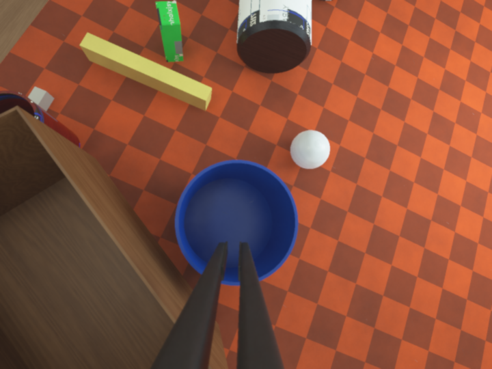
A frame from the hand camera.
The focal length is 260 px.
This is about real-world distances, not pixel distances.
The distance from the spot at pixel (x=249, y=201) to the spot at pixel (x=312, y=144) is 8.4 centimetres.
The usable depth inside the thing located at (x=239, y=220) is 6.1 centimetres.
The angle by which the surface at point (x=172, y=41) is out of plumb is 0 degrees.
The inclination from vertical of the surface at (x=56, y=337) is 90 degrees.
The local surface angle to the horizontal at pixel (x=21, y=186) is 90 degrees.
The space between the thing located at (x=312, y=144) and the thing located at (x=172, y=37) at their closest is 14.5 centimetres.
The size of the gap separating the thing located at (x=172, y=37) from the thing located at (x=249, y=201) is 13.3 centimetres.
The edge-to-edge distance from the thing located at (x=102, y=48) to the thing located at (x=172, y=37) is 1.8 centimetres.
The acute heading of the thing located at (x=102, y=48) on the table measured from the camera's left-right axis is 21 degrees.
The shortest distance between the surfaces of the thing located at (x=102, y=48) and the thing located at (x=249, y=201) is 7.4 centimetres.
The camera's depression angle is 76 degrees.
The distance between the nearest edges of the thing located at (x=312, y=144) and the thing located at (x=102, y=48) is 9.6 centimetres.
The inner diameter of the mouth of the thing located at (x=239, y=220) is 9.0 centimetres.
